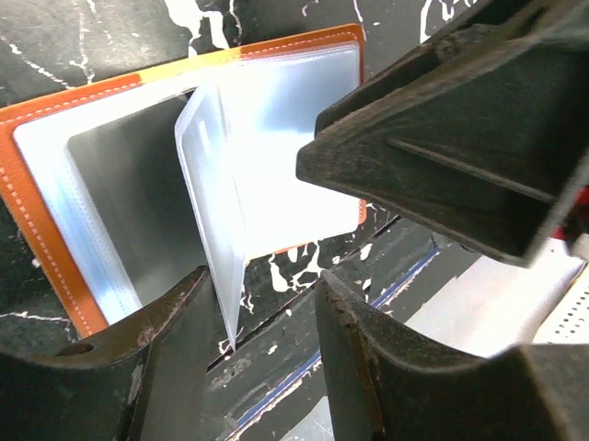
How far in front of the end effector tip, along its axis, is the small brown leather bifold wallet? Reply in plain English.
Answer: Close to 0.032 m.
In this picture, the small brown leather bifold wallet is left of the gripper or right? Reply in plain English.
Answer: It's left for the small brown leather bifold wallet.
